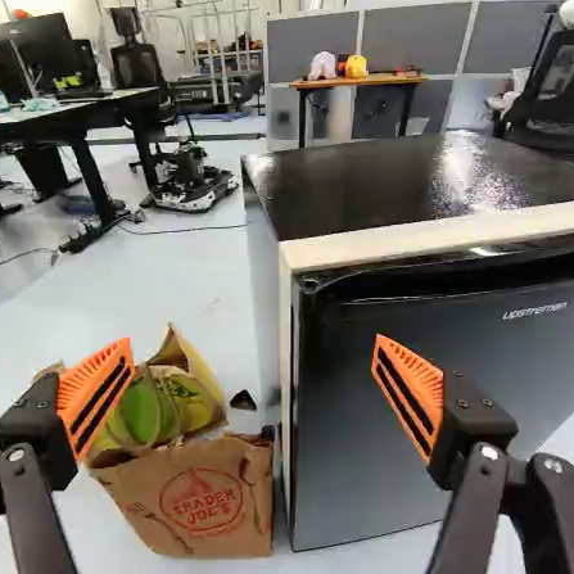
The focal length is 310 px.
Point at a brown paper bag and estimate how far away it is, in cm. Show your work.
Location: (195, 497)
Edge pixels: (111, 495), (271, 495)
Span in the image = 271 − 111 = 160 px
Real span ≈ 32.1 cm
Distance from the camera = focal length × real span ÷ span in the image = 310 × 32.1 ÷ 160 = 62.2 cm
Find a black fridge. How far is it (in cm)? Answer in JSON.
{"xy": [518, 285], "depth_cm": 26.7}
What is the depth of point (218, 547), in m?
0.68
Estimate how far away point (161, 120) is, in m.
2.49
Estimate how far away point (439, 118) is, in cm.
271.6
